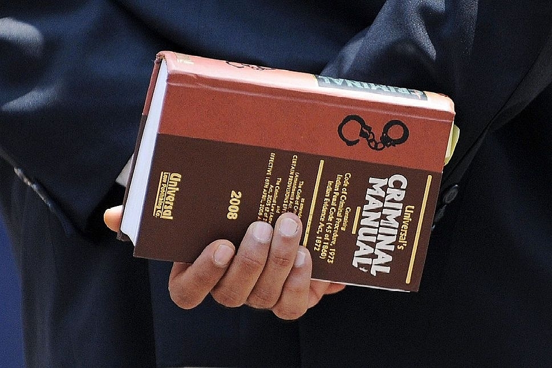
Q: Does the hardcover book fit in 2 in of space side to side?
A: nope
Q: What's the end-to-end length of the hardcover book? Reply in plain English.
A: The longest visible dimension of the hardcover book is 7.1 in.
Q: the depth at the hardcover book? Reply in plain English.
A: The depth of the hardcover book is 26.2 in.
